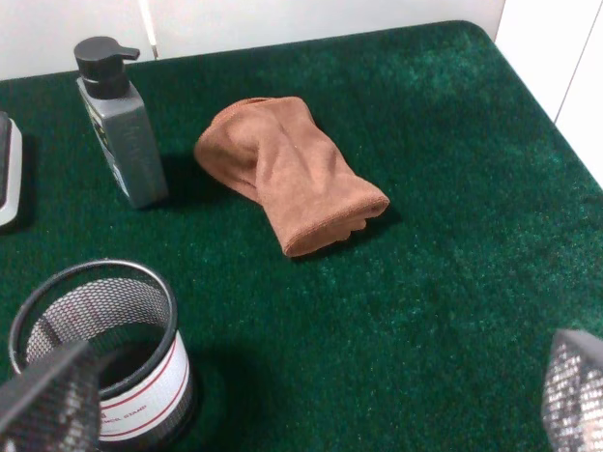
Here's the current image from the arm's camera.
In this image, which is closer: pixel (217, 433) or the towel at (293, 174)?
Pixel (217, 433).
